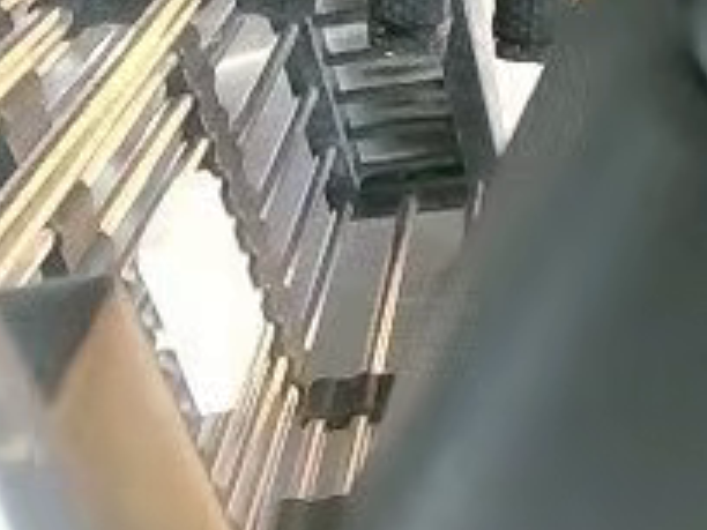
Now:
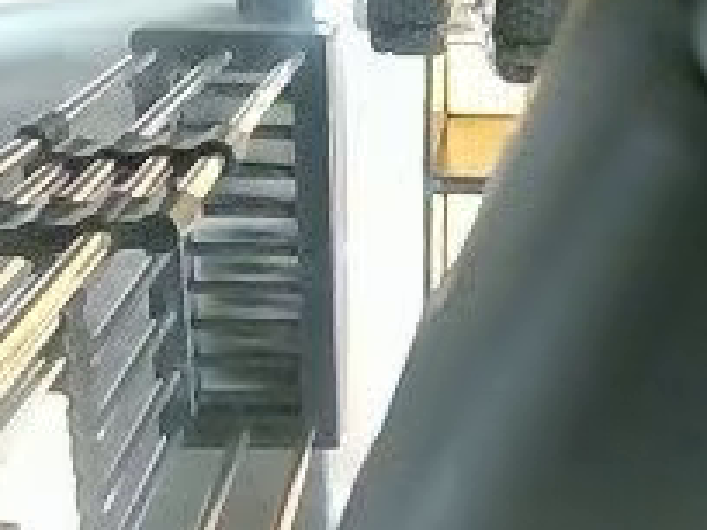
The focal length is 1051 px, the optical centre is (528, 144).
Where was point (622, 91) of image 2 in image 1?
on the gripper
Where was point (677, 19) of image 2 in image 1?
on the gripper
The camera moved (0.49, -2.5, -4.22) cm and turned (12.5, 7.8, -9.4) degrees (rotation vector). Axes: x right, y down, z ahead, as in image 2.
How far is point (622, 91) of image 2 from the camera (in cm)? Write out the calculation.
Match in image 1: it moves with the camera, so can't triangulate
Estimated depth: about 6.0 cm
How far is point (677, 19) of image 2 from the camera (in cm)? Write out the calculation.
Match in image 1: it moves with the camera, so can't triangulate
Estimated depth: about 5.7 cm
